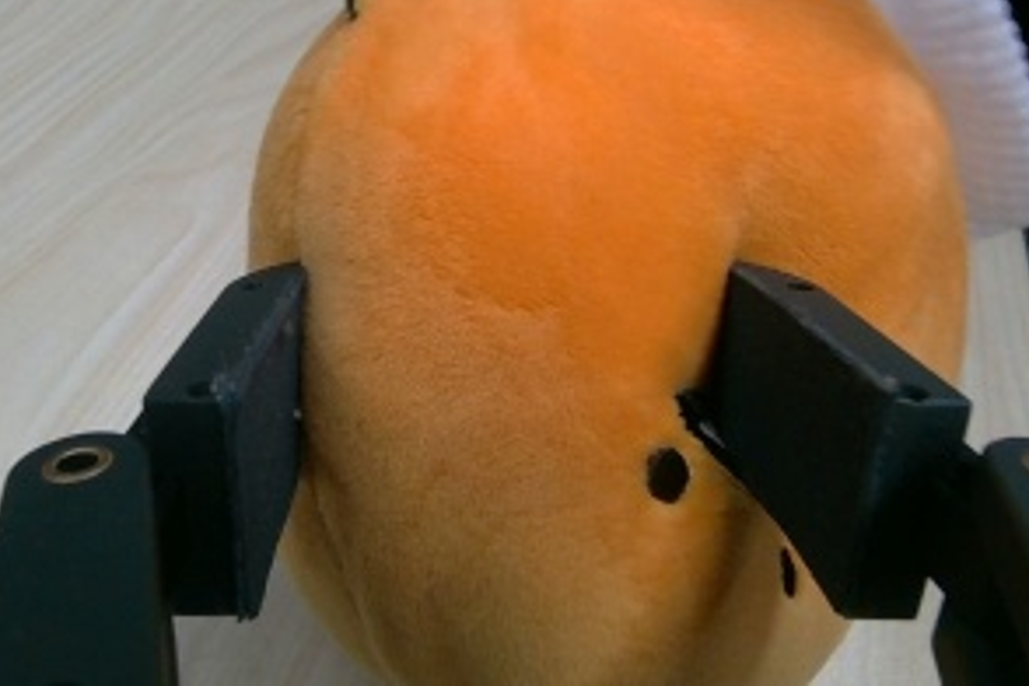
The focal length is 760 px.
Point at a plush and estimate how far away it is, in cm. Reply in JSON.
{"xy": [614, 106], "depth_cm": 8.8}
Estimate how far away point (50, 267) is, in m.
0.195
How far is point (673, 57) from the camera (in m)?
0.090
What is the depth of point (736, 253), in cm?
9.3
